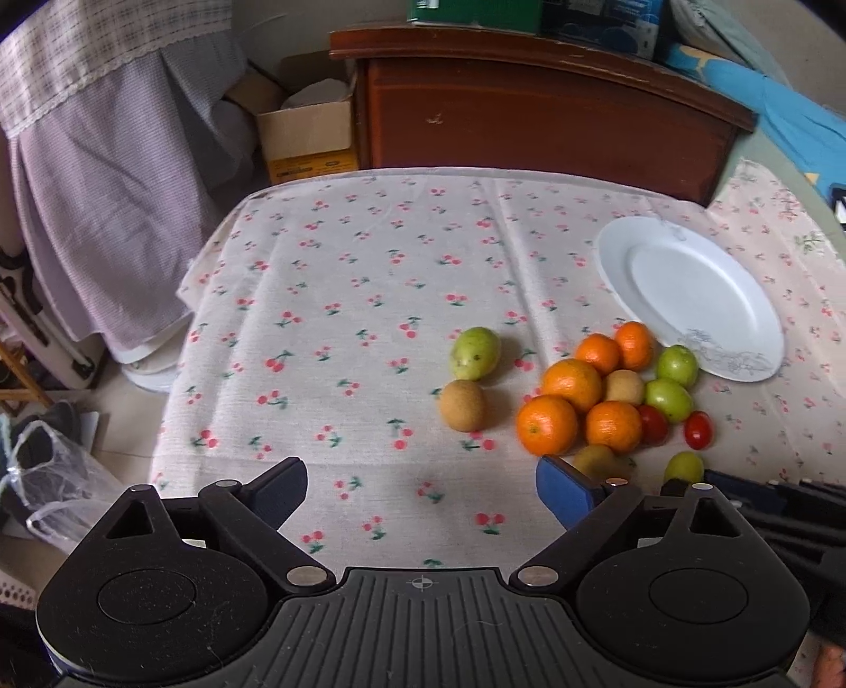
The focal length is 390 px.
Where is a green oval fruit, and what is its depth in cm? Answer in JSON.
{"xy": [474, 356], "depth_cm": 21.7}
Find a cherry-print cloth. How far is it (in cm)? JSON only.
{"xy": [333, 295], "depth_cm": 27.3}
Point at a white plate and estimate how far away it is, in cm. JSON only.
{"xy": [674, 280], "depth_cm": 29.6}
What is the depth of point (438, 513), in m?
0.18
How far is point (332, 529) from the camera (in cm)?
17.4
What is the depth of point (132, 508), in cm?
7.3
